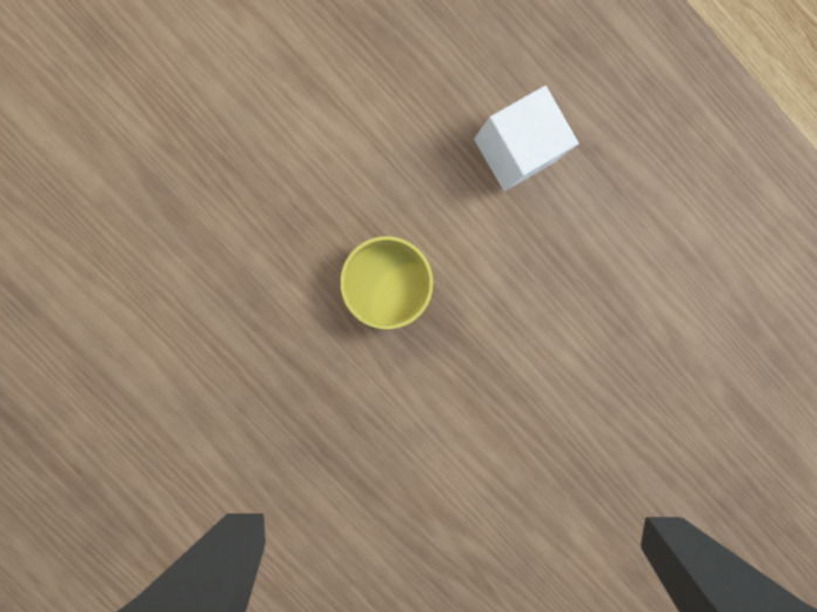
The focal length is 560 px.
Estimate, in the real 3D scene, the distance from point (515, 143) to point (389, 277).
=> 107mm
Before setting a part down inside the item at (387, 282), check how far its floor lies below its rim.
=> 16mm
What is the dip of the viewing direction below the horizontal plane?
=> 82 degrees
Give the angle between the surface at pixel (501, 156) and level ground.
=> 90 degrees
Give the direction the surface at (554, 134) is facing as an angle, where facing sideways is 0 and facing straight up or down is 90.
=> 90 degrees
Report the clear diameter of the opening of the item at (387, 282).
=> 51mm
